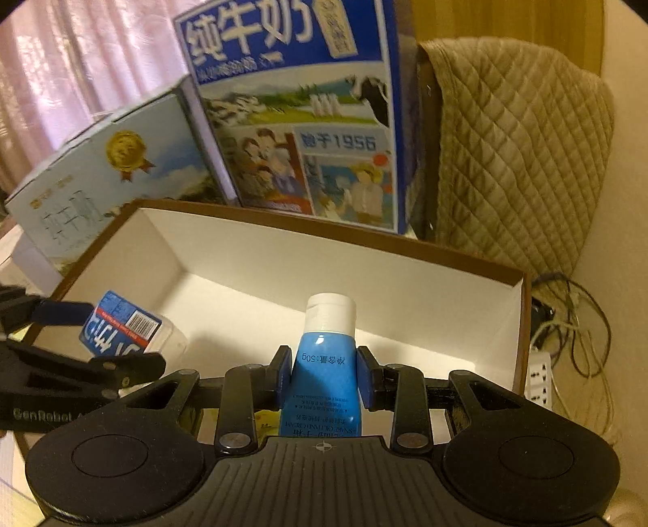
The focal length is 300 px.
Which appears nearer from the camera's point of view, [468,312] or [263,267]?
[468,312]

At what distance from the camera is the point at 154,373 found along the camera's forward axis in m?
0.15

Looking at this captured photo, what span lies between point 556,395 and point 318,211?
0.57m

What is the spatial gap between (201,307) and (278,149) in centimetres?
18.8

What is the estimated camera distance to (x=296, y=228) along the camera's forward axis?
0.627 ft

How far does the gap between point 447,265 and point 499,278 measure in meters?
0.03

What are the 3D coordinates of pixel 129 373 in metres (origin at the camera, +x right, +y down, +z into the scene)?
(-0.103, 0.049, 0.131)

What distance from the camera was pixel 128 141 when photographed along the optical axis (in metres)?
0.23

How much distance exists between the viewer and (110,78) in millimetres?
781

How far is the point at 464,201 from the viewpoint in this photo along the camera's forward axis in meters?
0.39

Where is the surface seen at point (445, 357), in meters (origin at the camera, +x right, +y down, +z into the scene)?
(0.098, 0.063, 0.227)

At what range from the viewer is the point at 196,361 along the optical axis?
0.27 m

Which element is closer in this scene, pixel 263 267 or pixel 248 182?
pixel 263 267

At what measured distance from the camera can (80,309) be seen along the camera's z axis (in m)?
0.17

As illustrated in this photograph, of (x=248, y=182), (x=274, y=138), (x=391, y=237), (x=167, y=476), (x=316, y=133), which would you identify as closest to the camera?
(x=167, y=476)

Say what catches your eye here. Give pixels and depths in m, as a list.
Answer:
- blue tube [326, 365]: 0.125 m

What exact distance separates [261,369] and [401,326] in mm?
147

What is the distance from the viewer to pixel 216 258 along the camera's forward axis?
0.907ft
